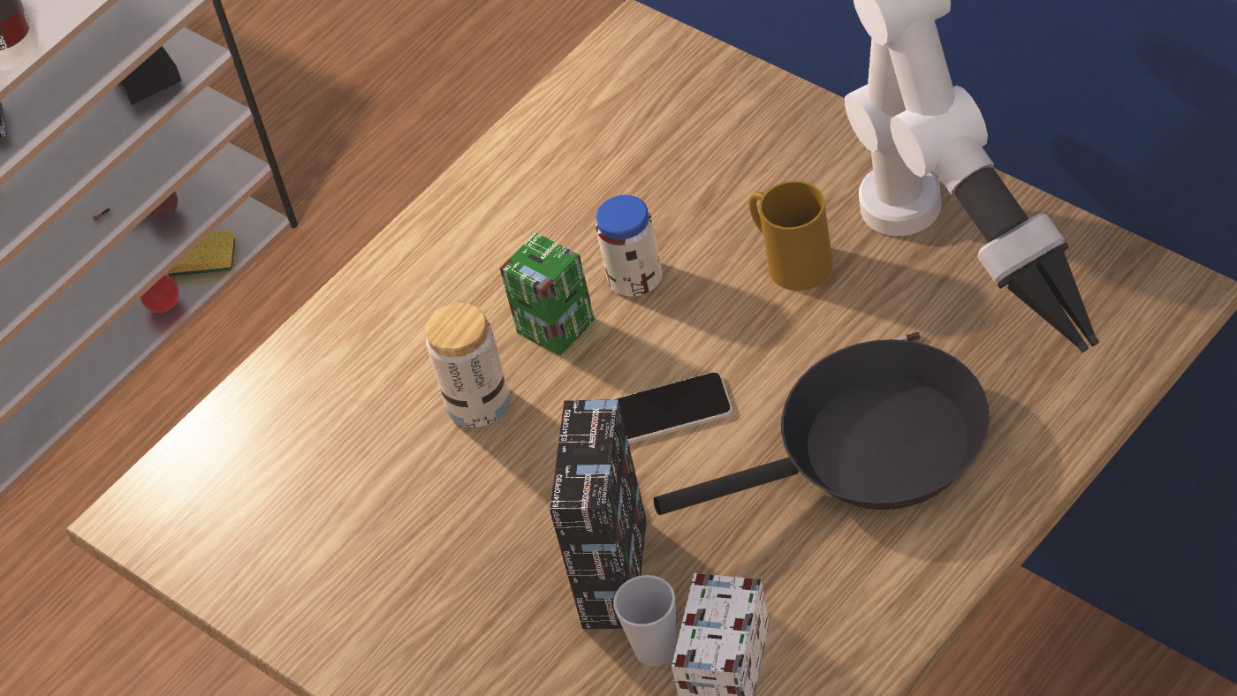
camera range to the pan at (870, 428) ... 3.32 metres.
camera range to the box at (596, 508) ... 3.03 metres.
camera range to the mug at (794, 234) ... 3.40 metres.
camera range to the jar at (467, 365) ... 3.32 metres.
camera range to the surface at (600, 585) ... 3.14 metres.
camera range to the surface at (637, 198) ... 3.45 metres.
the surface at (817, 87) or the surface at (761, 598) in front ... The surface at (761, 598).
